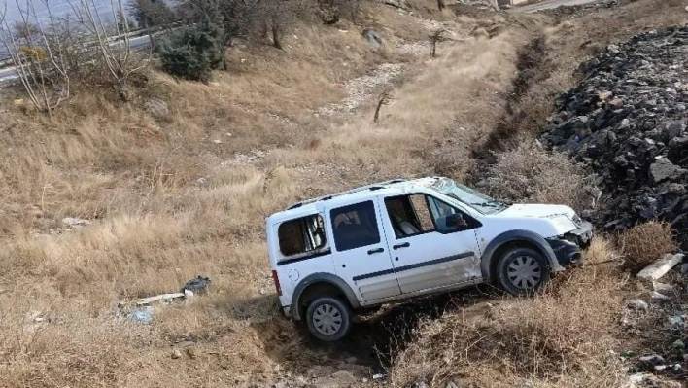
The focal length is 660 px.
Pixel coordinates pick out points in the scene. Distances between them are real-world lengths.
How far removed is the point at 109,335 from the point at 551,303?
4.77m

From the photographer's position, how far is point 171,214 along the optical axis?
1533 centimetres

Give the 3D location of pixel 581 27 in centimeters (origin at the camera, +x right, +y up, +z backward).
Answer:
(1360, 951, -3756)

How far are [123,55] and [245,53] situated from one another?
7.48 m

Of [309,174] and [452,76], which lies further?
[452,76]

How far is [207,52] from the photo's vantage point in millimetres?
25672

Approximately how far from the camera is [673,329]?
6.28 m

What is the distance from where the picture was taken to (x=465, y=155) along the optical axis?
55.7 ft

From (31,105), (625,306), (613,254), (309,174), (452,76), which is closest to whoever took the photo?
(625,306)

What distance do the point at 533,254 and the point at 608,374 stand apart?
7.53ft

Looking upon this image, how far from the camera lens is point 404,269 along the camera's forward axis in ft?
26.5

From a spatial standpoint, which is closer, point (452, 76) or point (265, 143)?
point (265, 143)

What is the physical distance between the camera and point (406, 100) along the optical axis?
25.6 m

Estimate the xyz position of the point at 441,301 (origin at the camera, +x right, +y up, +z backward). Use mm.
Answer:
(1316, -1454, -8844)

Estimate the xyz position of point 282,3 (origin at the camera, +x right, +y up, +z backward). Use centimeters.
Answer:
(-318, 982, -3384)

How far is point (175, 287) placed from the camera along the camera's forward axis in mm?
11258

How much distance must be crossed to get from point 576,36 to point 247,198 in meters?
25.1

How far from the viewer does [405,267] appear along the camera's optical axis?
26.5 ft

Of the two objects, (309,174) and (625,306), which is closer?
(625,306)

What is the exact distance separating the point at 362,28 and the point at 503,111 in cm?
1957

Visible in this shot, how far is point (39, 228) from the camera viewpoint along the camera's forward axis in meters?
15.2

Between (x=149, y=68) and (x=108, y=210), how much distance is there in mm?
9279

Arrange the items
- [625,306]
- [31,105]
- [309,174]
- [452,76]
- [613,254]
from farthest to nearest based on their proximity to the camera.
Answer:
[452,76] > [31,105] > [309,174] > [613,254] > [625,306]
